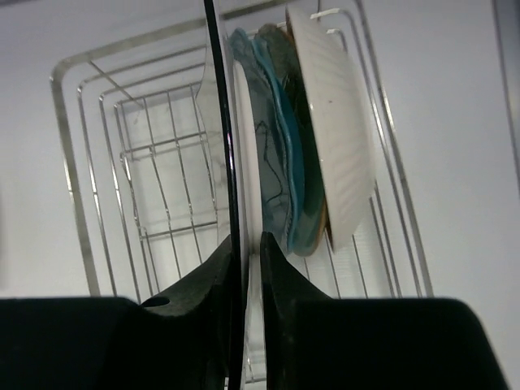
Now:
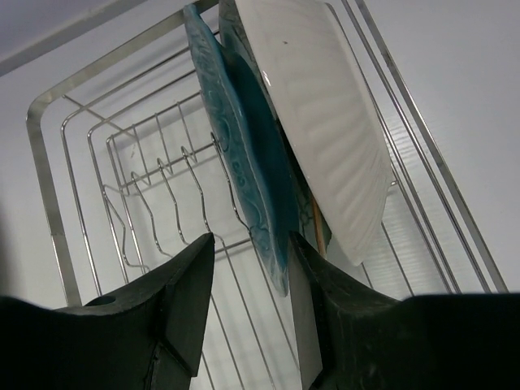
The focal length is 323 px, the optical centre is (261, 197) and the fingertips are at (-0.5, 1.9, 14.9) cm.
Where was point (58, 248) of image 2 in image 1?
[76, 204]
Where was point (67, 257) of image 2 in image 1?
[82, 213]
